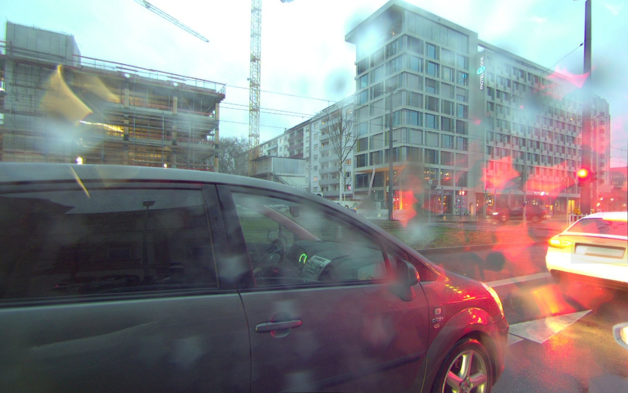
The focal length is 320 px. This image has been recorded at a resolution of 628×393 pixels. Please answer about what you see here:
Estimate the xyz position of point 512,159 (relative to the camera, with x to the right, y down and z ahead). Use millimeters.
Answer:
(41579, -7995, 68388)

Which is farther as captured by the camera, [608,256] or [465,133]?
[465,133]

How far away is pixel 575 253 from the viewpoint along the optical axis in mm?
5320

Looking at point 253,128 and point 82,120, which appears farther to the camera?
point 253,128

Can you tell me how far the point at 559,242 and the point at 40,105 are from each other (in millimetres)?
46398

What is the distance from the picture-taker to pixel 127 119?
43.6 metres

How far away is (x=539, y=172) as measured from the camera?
7352cm

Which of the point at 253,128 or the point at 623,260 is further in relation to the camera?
the point at 253,128

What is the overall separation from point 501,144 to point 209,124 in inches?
2251

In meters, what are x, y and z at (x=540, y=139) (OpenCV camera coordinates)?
(51.48, -13.16, 73.92)

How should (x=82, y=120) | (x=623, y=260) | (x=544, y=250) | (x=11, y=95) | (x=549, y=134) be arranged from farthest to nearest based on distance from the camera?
(x=549, y=134) → (x=82, y=120) → (x=11, y=95) → (x=544, y=250) → (x=623, y=260)

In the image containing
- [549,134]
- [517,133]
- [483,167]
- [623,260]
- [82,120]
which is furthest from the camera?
[549,134]

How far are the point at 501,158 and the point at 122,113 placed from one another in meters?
67.6

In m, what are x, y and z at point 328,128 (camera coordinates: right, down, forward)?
(0.45, -2.44, 11.56)

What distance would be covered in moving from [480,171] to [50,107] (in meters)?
67.6

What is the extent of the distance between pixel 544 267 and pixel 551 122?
294ft

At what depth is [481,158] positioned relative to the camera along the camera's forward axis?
207 feet

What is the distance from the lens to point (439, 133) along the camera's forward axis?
60047 mm

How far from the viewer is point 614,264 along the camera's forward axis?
4.92m

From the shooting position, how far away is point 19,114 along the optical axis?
34181 mm

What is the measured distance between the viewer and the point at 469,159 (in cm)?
6410

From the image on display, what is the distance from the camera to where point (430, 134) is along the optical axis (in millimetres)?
59048

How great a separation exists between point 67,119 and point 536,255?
45.2 meters
